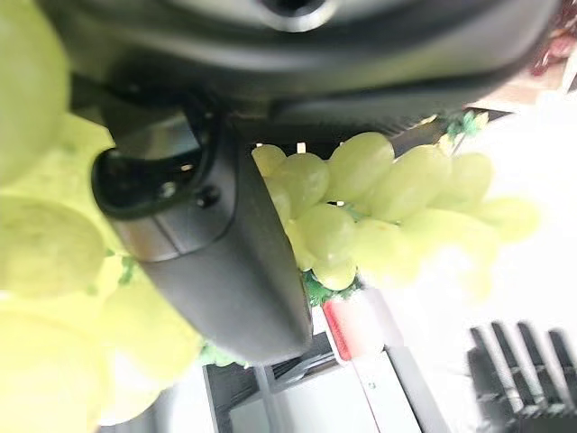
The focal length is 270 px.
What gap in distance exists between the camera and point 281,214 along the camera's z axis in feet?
0.294

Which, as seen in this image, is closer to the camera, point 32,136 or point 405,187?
point 32,136

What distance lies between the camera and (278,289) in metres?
0.069

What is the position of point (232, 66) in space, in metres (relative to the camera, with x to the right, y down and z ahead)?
(-0.010, -0.027, 0.047)

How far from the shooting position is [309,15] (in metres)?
0.042

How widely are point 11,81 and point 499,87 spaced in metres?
0.089

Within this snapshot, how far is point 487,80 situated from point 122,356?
10.1 centimetres

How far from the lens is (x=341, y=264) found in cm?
9.3

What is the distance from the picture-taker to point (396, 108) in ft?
0.200

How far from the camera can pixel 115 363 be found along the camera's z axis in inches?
2.53

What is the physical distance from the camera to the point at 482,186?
98mm

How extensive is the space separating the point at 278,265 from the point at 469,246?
0.059 m

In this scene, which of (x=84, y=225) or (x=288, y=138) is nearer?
(x=84, y=225)

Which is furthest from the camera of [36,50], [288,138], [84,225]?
[288,138]

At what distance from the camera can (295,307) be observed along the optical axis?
7.7cm

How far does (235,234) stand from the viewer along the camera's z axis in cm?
5.5

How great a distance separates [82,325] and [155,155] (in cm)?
4.4

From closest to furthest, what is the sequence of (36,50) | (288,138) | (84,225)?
1. (36,50)
2. (84,225)
3. (288,138)

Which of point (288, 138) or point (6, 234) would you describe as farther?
point (288, 138)

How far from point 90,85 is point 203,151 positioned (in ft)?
0.076

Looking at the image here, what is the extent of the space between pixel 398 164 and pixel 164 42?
0.266ft

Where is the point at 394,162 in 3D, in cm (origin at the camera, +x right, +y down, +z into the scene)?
(4.0, -2.2, 10.0)

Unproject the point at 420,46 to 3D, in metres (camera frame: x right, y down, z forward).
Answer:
(0.023, -0.030, 0.046)
